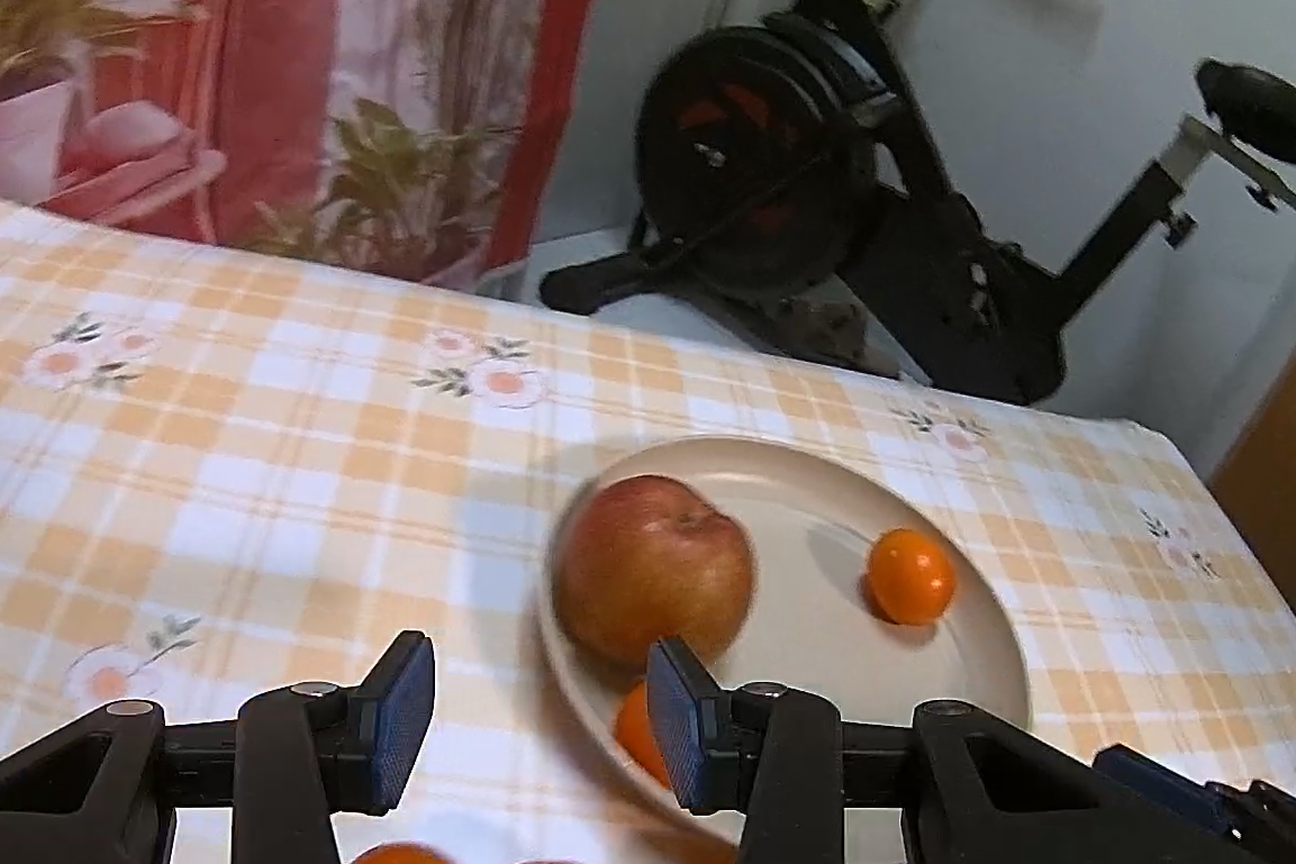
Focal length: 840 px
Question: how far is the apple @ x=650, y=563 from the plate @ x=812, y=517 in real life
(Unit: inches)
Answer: That's roughly 5.4 in.

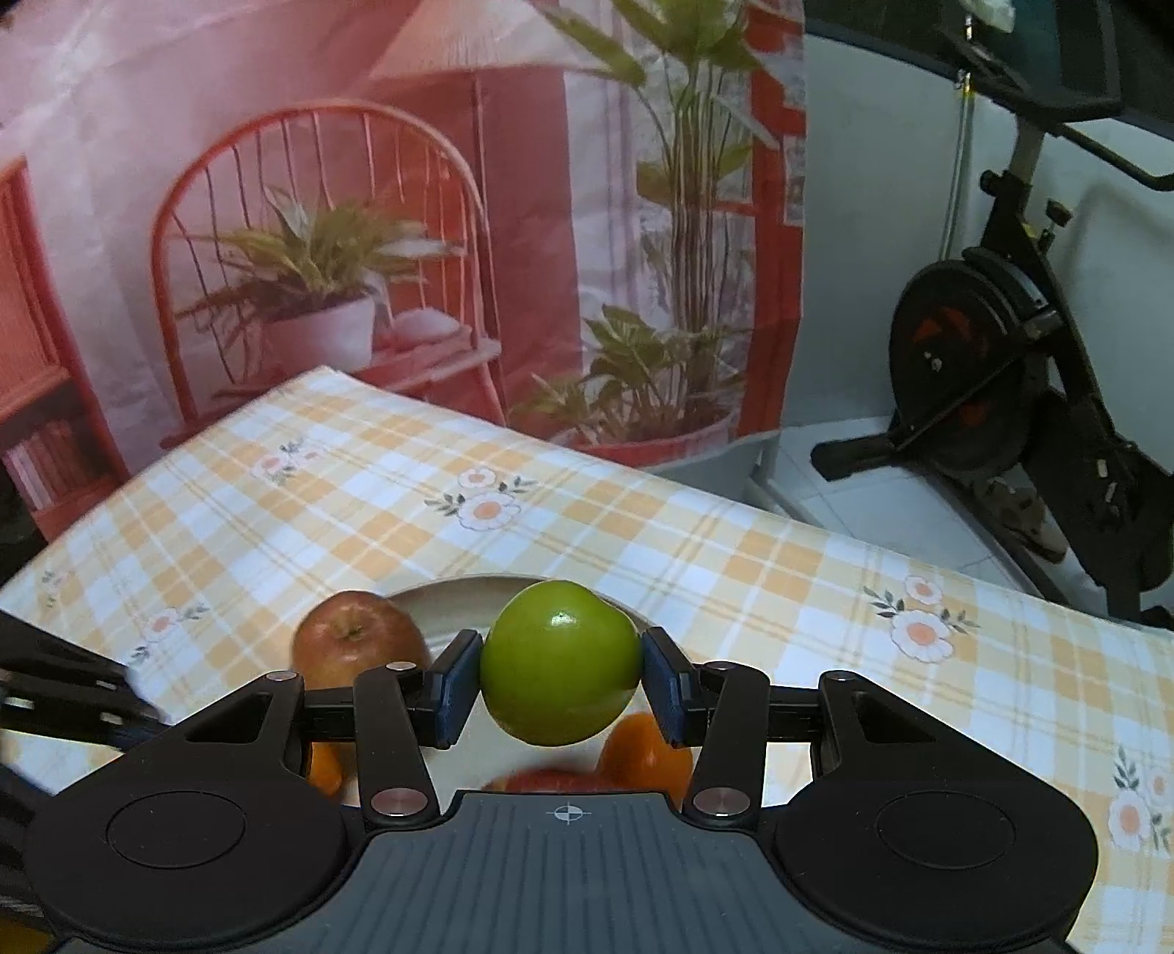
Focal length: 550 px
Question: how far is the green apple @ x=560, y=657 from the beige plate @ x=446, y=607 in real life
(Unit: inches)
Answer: That's roughly 5.8 in.

